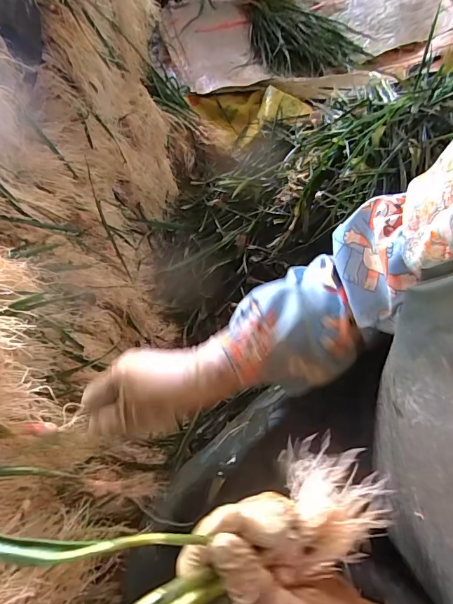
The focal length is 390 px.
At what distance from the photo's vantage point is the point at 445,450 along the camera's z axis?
230 mm

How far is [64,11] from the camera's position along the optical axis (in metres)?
0.588

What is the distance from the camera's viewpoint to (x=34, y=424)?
1.156 ft

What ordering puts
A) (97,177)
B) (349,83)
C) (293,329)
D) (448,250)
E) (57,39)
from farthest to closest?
(349,83) → (97,177) → (57,39) → (293,329) → (448,250)

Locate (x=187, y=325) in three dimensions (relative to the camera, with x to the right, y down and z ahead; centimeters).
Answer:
(-8.3, 4.5, 85.7)

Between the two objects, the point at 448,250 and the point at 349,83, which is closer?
the point at 448,250

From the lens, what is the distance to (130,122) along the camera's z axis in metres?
0.805

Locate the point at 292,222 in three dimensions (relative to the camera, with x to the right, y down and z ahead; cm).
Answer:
(14.0, -17.2, 82.4)

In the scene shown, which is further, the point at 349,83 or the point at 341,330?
the point at 349,83

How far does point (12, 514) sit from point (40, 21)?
0.662m

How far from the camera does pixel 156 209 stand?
0.937 metres

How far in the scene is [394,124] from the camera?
2.075 feet

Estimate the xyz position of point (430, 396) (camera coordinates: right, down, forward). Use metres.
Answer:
(0.128, 0.058, 0.248)

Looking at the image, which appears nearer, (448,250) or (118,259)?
(448,250)

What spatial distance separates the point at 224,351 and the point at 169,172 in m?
0.727

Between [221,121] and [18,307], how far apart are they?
0.950m

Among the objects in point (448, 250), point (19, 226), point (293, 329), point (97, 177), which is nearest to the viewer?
point (448, 250)

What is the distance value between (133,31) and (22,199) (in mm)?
526

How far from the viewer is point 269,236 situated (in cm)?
86.1

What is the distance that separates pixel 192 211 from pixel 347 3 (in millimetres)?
1163

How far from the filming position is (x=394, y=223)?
31.5cm

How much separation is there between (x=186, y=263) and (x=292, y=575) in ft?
2.399

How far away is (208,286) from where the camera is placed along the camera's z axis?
34.74 inches
